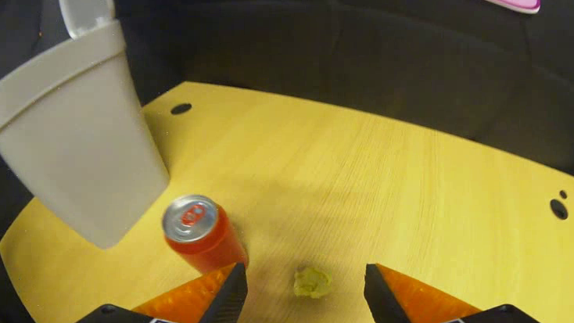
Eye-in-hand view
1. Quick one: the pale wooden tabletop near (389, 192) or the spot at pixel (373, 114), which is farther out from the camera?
the spot at pixel (373, 114)
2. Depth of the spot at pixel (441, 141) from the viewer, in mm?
419 mm
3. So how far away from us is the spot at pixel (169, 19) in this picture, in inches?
18.7 in
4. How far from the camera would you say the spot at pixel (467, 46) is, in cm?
28.7 cm
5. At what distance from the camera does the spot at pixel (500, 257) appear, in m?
0.225 m
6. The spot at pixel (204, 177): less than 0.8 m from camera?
yes
